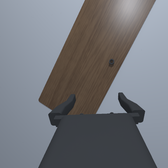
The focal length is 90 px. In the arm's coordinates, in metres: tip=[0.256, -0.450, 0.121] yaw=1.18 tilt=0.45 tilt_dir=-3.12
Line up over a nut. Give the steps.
Nut: pixel (111, 59)
Going straight down, the gripper lands at: (105, 90)
Offset right in the image: about 0.023 m
Offset up in the image: about 0.099 m
Image right, in the arm's axes = (cos(yaw), sin(yaw)) = (cos(1.18), sin(1.18)) = (0.381, 0.925)
Image up, in the arm's axes = (-sin(yaw), cos(yaw)) = (-0.925, 0.381)
Move = offset right * image right + offset up * image up = 0.023 * (0.381, 0.925) + 0.099 * (-0.925, 0.381) = (-0.083, 0.059) m
New position = tip + move = (0.256, -0.450) + (-0.083, 0.059) = (0.173, -0.391) m
Length of the move = sqrt((-0.083)^2 + 0.059^2) = 0.102 m
Lined up before moving (within 0.02 m)? 0.102 >= 0.02, so no
